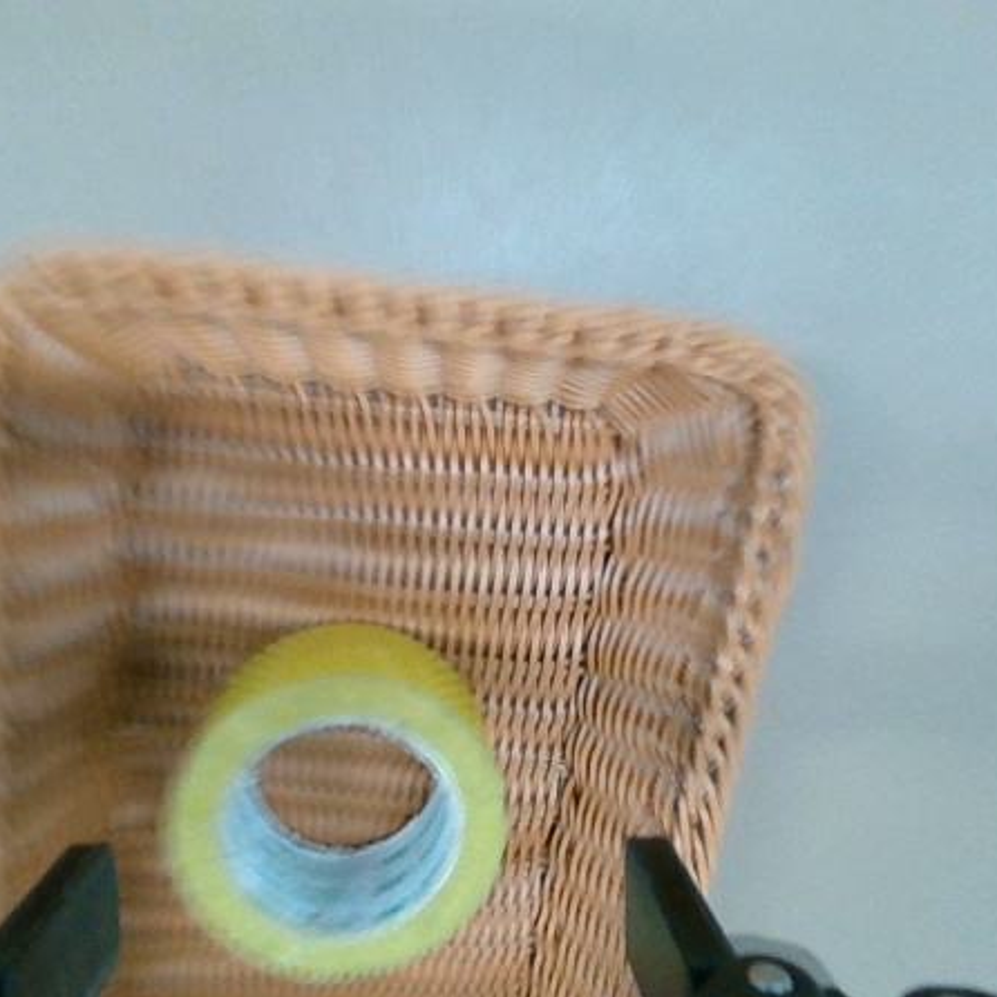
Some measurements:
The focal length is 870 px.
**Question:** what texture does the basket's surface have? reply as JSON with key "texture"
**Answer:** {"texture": "woven"}

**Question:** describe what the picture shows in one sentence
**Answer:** A roll of yellowish tape sits inside a tan woven basket on a pale surface, with dark gripper fingers at the bottom edge.

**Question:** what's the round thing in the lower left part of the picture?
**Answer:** a roll of tape

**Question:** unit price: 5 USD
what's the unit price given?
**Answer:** 5 USD

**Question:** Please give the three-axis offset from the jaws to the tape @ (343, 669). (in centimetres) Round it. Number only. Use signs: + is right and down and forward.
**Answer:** -1, -1, 11

